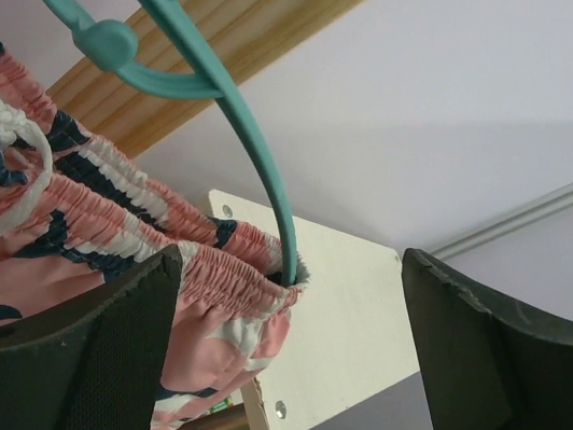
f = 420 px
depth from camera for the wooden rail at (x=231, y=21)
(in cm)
15.9
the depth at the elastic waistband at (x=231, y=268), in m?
0.176
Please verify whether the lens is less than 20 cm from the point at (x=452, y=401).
yep
